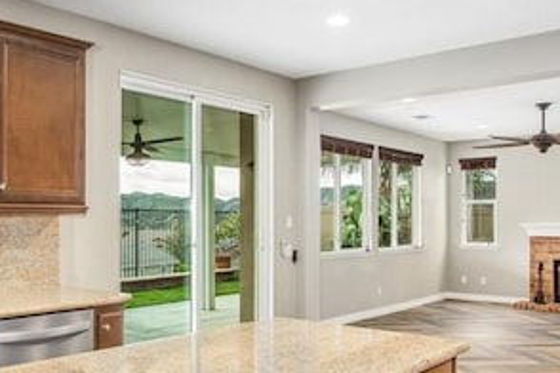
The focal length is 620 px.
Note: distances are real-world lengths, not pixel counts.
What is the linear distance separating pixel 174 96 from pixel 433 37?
1.97 m

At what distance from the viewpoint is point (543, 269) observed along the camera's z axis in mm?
9855

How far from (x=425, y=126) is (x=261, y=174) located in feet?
13.0

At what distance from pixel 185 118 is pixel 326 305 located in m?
3.41

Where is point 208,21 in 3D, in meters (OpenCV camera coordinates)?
(-0.51, -1.12, 4.34)

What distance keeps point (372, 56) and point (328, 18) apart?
1.10 meters

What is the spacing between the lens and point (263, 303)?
5646mm

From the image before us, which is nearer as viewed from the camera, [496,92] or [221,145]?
[221,145]

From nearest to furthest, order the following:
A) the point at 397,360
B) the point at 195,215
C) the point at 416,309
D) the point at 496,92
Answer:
the point at 397,360
the point at 195,215
the point at 496,92
the point at 416,309

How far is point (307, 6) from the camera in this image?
163 inches

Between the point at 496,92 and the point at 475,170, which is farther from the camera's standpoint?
the point at 475,170

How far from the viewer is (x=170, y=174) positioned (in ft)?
15.8

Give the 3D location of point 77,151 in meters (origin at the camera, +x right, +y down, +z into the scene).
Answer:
(-1.19, -0.21, 3.52)

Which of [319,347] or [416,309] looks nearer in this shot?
[319,347]

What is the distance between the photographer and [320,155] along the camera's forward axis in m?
6.91

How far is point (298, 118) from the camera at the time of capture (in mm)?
6175

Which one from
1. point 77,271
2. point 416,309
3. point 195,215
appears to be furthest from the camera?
point 416,309

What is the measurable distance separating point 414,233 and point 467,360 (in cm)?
397

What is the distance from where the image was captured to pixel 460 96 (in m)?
7.01

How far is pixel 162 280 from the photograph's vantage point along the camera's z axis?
15.4 feet

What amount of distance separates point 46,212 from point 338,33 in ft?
8.26

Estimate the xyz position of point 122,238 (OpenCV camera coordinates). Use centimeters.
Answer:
(-113, 37, 432)

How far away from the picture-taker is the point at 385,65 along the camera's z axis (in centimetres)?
564
